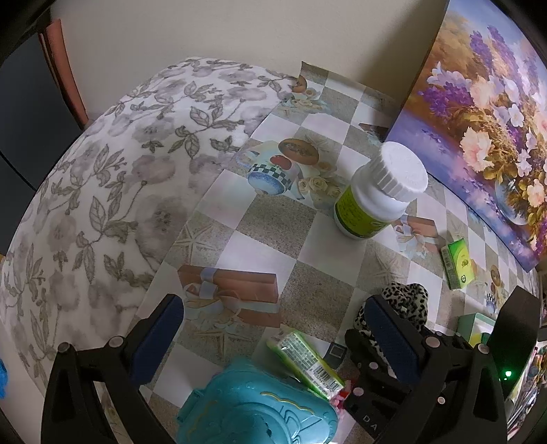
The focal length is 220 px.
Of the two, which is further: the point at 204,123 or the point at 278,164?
the point at 204,123

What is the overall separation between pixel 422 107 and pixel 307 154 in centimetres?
20.4

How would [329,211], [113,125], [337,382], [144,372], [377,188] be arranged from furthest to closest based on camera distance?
1. [113,125]
2. [329,211]
3. [377,188]
4. [337,382]
5. [144,372]

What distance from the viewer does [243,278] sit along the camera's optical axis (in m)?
0.192

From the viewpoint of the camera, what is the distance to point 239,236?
20.9cm

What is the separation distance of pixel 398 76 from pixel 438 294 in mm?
371

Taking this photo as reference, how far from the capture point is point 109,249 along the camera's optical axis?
18.3cm

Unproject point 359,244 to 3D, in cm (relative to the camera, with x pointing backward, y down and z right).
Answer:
(-22.2, 2.4, 9.4)

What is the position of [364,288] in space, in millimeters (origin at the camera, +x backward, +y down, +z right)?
(-201, 68, 94)

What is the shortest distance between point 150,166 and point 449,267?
0.414 metres

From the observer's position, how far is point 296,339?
0.131 meters

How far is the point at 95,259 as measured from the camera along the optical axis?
17.6 centimetres

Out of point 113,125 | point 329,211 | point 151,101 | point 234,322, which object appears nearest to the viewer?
point 234,322

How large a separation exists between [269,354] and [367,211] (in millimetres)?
152

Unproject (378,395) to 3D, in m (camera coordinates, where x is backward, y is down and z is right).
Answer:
(-0.091, 0.109, 0.068)

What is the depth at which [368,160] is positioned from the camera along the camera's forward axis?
281 mm

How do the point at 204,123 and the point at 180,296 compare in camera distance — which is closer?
the point at 180,296

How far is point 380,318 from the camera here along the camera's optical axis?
0.086 m

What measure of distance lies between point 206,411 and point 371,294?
0.187 meters

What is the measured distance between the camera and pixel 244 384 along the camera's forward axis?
8.5 centimetres

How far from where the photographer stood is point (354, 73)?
0.317m

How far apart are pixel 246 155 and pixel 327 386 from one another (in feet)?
0.831

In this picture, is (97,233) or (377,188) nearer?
(377,188)
